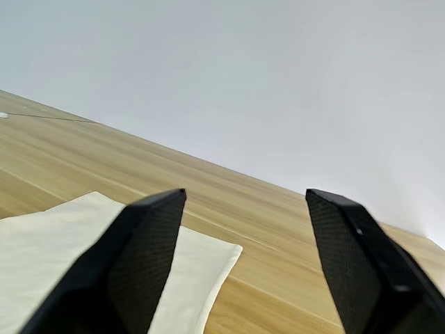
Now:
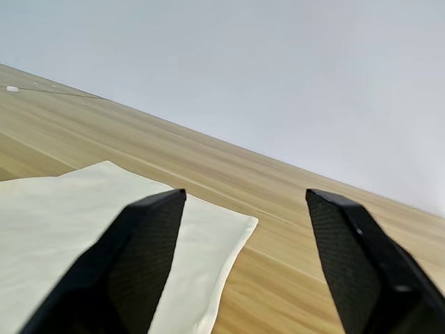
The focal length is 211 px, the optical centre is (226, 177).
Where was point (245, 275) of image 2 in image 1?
[228, 306]
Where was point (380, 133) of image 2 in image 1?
[358, 157]
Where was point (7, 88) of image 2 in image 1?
out of view
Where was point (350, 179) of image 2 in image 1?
hidden
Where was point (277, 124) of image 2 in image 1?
[262, 148]
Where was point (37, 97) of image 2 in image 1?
[27, 123]
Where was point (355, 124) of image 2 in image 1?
[334, 149]
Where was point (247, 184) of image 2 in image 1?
[233, 209]
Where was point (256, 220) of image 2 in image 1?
[241, 248]
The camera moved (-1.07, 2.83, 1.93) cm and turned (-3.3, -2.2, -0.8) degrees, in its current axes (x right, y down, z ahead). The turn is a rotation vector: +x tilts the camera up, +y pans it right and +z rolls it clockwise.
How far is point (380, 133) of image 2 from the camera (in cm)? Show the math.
Match in image 1: (358, 157)
Lens distortion: small
With the camera's turn undone = (358, 157) rotated by (3.3, 2.2, 0.8) degrees = (371, 146)
Parallax in y = 146 - 133 = 13 px
Pixels from centre = 146 - 177 = -31 px
Depth = (focal length * move down - pixels from centre * move ahead) / parallax = (211 * 2.83 - (-31) * 1.93) / 13 = (597.13 - (-59.83)) / 13 = 656.96 / 13 = 50.5 cm
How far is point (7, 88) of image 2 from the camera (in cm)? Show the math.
Match in image 1: out of view, so can't triangulate
Estimated depth ~ 57.3 cm
